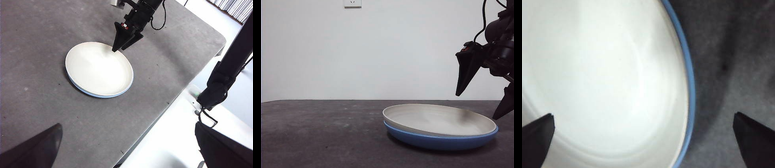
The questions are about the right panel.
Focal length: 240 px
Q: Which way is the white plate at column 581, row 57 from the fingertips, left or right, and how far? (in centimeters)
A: 5.3 cm to the left.
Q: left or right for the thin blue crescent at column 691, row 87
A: Right.
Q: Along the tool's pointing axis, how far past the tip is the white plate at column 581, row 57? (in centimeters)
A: Around 8.6 cm.
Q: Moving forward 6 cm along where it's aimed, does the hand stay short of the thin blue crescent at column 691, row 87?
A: Nope.
